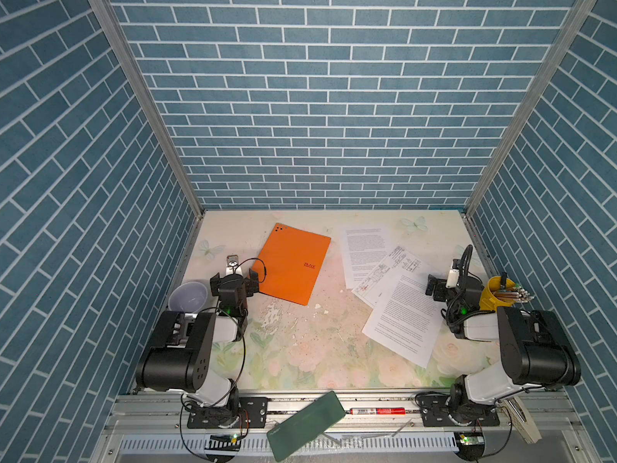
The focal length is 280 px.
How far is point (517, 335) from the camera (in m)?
0.48
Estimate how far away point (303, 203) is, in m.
1.26
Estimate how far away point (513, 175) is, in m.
1.01
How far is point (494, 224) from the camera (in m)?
1.11
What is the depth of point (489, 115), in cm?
95.5
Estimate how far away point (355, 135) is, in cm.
100.7
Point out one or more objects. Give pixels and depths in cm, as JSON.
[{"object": "green board", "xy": [328, 405], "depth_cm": 75.0}, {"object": "beige stapler", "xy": [519, 418], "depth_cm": 72.6}, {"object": "aluminium corner frame post", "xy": [509, 146], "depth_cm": 101.7}]
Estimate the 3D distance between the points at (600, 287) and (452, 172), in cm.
60.6
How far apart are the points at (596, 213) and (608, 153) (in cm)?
14.0
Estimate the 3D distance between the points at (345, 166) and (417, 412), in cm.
83.9
